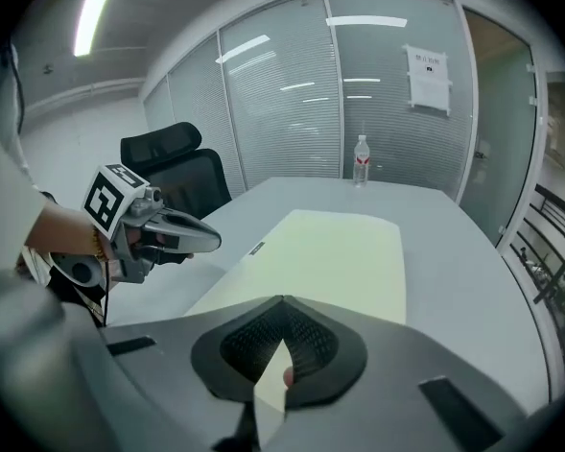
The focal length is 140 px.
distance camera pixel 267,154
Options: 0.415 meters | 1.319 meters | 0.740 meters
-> 1.319 meters
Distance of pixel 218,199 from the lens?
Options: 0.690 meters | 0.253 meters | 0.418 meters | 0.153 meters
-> 0.690 meters
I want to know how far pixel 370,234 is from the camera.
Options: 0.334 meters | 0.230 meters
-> 0.230 meters
